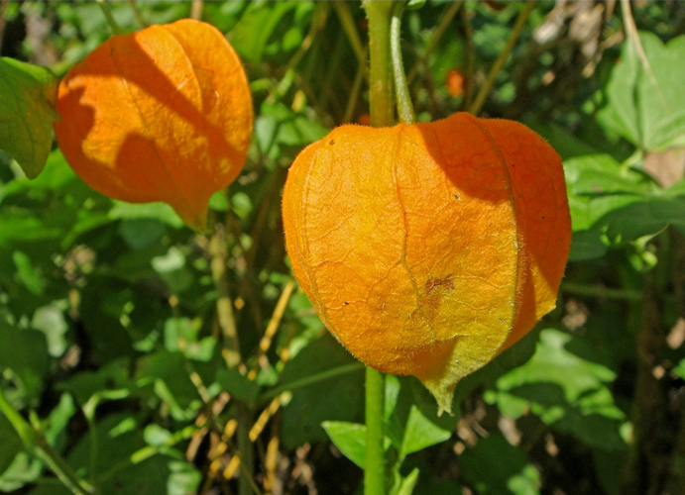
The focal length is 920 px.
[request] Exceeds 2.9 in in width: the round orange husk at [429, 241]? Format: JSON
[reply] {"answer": false}
